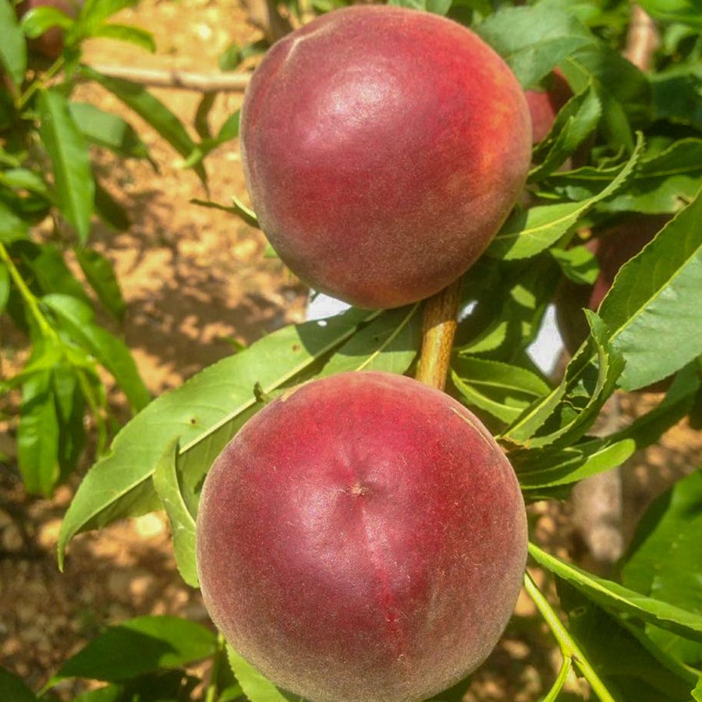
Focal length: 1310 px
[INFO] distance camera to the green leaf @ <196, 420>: 34.3cm
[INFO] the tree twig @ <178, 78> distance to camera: 50.8cm
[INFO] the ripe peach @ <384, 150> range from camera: 30.8cm
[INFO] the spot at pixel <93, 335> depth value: 43.9cm
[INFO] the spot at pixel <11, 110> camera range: 46.0cm
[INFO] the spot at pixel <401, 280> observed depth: 32.3cm
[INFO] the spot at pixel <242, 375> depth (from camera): 34.9cm
